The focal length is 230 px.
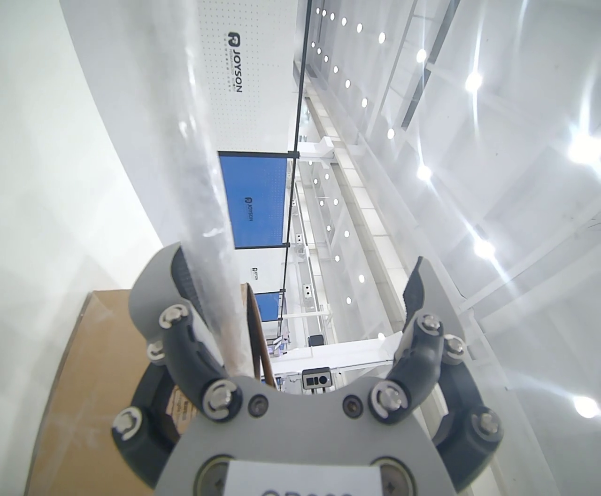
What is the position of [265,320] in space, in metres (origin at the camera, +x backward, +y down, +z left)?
(-4.943, 1.598, 0.915)

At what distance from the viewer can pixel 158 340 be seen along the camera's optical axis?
0.248 ft

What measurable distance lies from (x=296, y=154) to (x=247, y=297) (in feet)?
7.657

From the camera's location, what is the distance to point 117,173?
0.270 metres

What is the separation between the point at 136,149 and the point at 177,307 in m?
1.817

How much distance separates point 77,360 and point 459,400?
0.279 m

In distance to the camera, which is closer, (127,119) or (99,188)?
(99,188)

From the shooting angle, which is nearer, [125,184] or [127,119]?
[125,184]

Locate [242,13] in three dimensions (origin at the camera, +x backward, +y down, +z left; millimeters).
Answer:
(-1439, -1614, 448)

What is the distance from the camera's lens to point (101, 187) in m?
0.243

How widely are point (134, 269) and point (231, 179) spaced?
2338 mm

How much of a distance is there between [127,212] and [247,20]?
76.91 inches

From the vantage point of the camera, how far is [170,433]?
68 millimetres

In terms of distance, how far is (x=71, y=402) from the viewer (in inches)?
6.40

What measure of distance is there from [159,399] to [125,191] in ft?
1.030

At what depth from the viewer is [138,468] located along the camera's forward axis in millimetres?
55

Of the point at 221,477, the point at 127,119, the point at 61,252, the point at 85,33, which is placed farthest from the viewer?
the point at 127,119

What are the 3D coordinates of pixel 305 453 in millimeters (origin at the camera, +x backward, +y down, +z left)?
(-51, 49, 0)

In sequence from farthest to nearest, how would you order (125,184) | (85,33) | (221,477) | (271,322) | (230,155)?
(271,322) → (230,155) → (85,33) → (125,184) → (221,477)

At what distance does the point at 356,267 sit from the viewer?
711.9 centimetres

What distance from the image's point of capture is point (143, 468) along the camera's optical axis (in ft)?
0.180

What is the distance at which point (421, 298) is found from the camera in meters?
0.098

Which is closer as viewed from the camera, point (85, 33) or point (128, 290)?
point (128, 290)
